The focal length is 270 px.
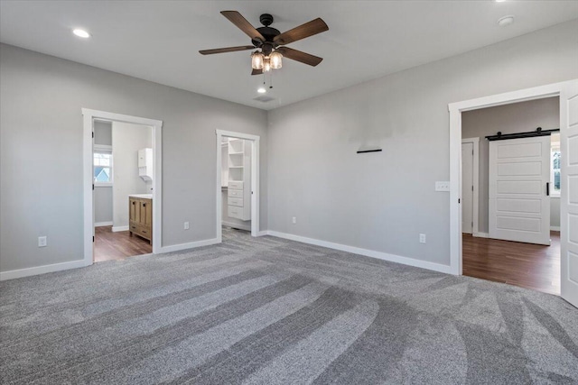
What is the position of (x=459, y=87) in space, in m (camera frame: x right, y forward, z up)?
(2.13, 3.43, 1.32)

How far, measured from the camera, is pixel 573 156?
8.39 feet

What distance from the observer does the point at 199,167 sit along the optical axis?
495 centimetres

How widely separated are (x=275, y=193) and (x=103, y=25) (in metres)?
3.93

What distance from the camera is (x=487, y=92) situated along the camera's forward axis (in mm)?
3215

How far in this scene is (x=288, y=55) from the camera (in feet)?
8.81

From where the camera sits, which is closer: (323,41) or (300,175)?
(323,41)

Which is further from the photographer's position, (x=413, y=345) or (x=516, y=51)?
(x=516, y=51)

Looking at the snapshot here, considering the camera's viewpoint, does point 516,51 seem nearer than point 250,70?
Yes

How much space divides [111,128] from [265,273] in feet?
20.7

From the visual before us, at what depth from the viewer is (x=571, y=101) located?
263 centimetres

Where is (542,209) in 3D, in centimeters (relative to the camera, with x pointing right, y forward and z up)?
(480, 519, -33)

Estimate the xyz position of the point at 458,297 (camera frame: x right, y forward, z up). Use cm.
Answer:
(170, 275, -106)

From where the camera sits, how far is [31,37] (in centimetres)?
303

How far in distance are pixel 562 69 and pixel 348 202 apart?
293cm

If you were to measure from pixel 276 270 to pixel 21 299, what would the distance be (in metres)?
2.61

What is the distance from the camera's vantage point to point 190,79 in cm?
425

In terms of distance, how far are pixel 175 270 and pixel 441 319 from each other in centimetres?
308

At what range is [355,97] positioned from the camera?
14.8ft

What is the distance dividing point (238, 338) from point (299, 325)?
0.49 meters

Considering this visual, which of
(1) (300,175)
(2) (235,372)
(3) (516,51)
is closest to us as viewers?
(2) (235,372)

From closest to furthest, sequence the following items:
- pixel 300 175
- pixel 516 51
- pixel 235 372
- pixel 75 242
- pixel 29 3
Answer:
pixel 235 372
pixel 29 3
pixel 516 51
pixel 75 242
pixel 300 175

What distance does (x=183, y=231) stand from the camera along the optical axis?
187 inches
